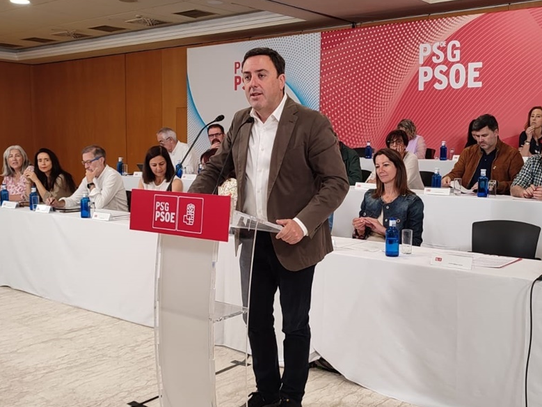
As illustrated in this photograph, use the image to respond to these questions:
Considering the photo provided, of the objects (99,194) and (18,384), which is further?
(99,194)

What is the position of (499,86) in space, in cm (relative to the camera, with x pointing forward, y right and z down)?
(661, 251, -127)

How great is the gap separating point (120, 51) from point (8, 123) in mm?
3489

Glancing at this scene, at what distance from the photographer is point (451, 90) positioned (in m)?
6.98

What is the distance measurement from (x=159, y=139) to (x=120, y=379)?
4.51 m

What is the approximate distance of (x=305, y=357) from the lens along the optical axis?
8.12ft

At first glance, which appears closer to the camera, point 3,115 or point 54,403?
point 54,403

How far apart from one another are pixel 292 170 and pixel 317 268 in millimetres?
842

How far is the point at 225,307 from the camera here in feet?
6.88

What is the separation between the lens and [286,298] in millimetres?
2397

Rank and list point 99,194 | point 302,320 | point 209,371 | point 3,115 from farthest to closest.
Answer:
point 3,115 > point 99,194 > point 302,320 > point 209,371

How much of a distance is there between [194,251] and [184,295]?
0.16m

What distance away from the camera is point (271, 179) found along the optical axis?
2.30 metres

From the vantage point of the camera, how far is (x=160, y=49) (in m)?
10.9

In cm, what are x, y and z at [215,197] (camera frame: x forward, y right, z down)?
(191, -17, -2)

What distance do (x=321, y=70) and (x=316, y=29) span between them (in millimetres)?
928

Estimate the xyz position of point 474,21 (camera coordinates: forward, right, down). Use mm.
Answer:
(6704, 2249, -2005)

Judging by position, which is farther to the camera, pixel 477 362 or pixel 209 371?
pixel 477 362

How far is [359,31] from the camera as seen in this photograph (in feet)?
24.9

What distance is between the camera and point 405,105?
735 cm

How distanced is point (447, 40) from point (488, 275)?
5.06 meters

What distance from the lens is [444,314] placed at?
2.58m

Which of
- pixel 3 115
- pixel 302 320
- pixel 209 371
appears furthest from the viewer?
pixel 3 115
